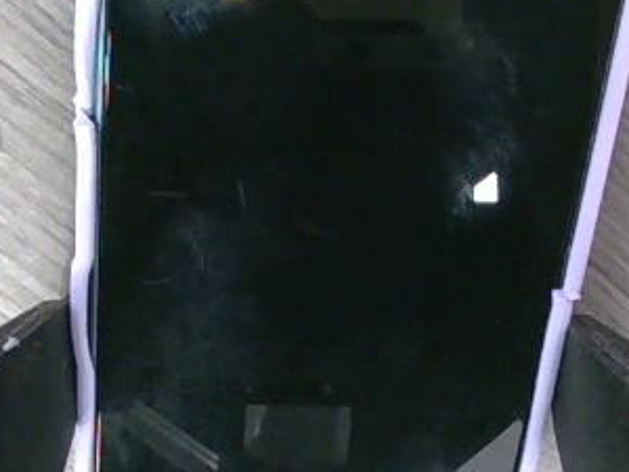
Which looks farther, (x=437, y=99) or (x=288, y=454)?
(x=288, y=454)

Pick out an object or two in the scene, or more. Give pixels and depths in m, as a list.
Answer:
- lilac phone case (602, 139): 0.129 m

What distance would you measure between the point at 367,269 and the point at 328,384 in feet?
0.07

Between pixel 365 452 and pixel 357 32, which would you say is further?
pixel 365 452

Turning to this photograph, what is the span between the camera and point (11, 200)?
14.6cm

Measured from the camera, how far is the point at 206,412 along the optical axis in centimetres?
14.5

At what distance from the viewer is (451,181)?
13.0 cm

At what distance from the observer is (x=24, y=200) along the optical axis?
0.15 m

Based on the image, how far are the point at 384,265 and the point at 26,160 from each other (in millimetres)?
59

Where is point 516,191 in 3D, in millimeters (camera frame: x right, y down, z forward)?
(29, -6, 130)

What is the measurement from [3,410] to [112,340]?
27 mm

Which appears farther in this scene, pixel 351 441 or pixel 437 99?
pixel 351 441

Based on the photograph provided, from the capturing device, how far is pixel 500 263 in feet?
0.44

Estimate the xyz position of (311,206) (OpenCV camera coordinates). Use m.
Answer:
(0.000, -0.004, 0.132)

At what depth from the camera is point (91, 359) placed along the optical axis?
14.2 centimetres

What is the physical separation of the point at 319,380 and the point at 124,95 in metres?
0.05

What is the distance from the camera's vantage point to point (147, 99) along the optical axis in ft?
0.42

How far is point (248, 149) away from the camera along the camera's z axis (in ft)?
0.42
